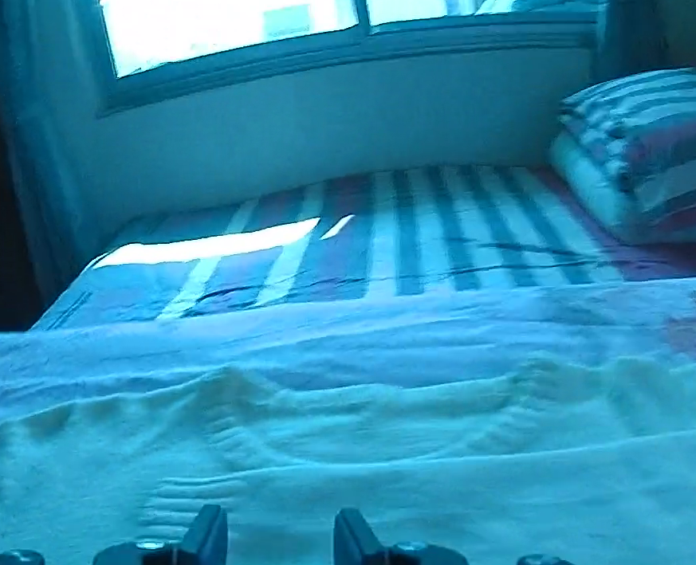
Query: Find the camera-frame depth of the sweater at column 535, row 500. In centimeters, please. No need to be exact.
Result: It's 22 cm away.
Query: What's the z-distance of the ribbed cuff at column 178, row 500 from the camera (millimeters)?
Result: Depth: 243 mm.
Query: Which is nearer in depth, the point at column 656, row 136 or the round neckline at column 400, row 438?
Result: Pretty sure it's the round neckline at column 400, row 438.
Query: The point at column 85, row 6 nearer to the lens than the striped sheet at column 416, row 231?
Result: no
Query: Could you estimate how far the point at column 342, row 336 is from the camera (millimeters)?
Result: Its depth is about 350 mm.
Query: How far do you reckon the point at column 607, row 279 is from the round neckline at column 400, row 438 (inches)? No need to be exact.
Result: About 34 in apart.
